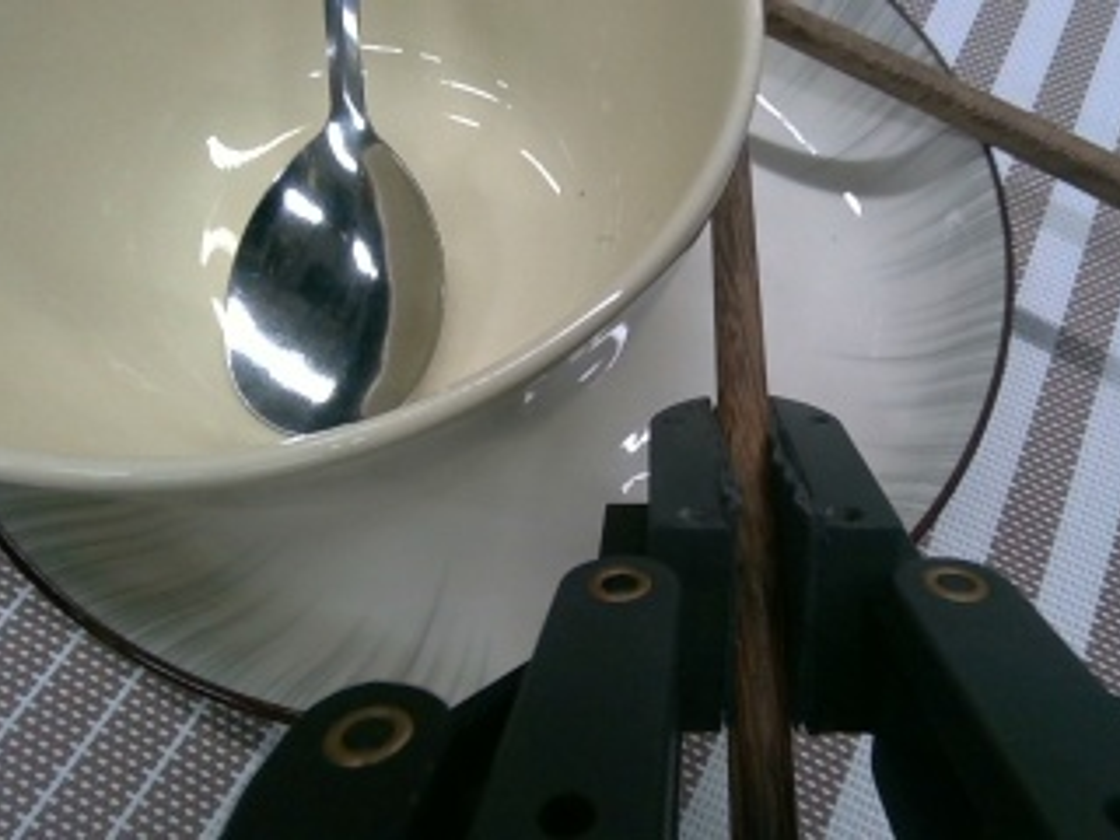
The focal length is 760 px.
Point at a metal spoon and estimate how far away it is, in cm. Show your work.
Location: (330, 299)
Edges: (265, 199), (441, 257)
Size in the image = sqrt((441 - 265)^2 + (257 - 199)^2) = 185 px
Real size ≈ 2.8 cm
Depth = focal length * real size / size in the image = 760 * 2.8 / 185 = 11.5 cm
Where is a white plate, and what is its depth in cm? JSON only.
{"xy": [883, 330], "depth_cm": 14.8}
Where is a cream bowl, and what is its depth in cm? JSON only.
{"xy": [89, 211], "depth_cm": 12.4}
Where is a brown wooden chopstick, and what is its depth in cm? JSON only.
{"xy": [736, 299], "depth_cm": 11.7}
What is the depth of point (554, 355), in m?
0.074
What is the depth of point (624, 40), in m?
0.125
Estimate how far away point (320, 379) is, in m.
0.114
